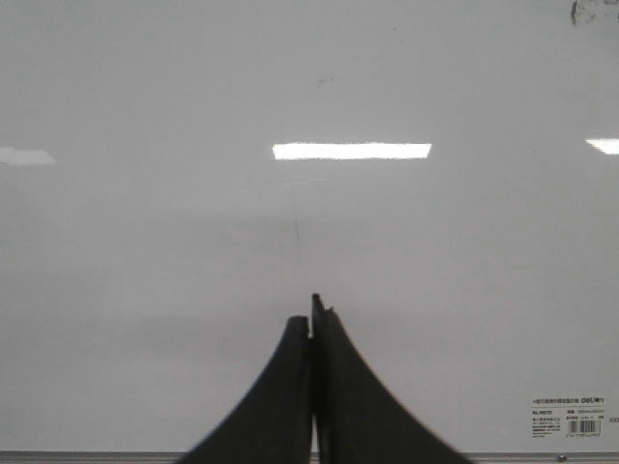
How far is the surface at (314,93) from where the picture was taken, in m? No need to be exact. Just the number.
0.30

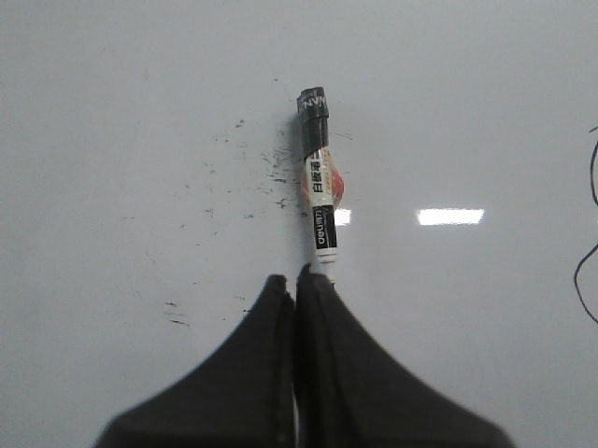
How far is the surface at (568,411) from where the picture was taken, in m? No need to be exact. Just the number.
0.31

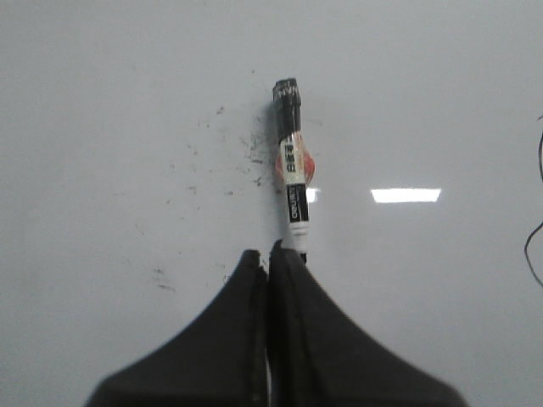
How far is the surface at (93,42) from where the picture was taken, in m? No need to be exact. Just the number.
0.33

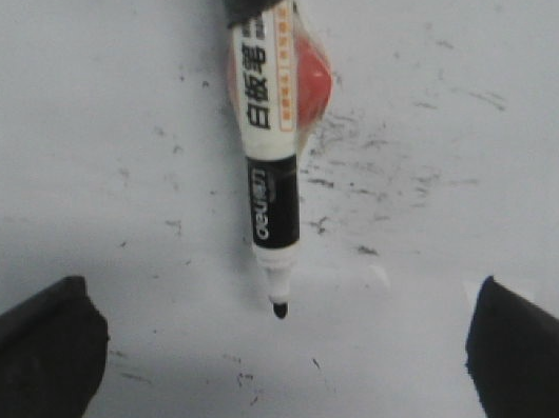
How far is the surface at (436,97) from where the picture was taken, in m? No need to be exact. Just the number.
0.15

